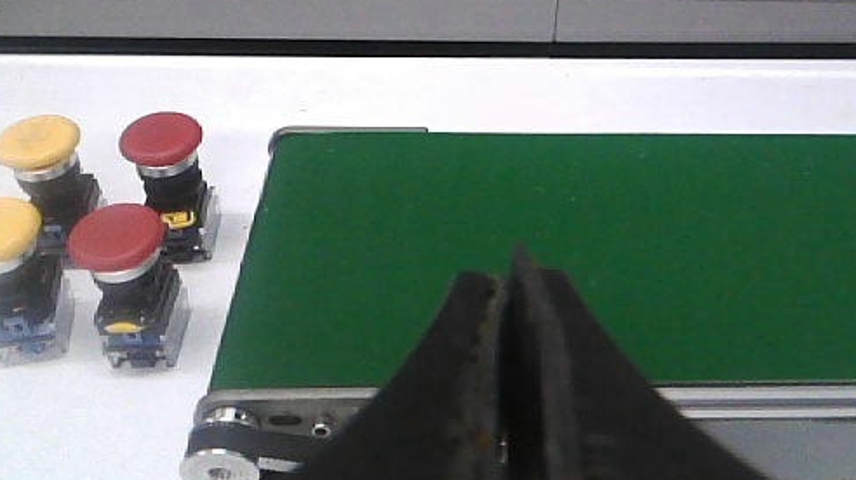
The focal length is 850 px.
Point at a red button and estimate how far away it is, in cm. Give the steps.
Pixel: (162, 138)
Endpoints: (120, 139), (200, 139)
Span in the image = 200 - 120 = 80 px
Actual span: about 3.7 cm
Depth = focal length * actual span / span in the image = 850 * 3.7 / 80 = 39.3 cm
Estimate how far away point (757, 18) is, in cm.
60.6
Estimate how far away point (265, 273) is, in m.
0.360
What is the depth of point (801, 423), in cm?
34.1
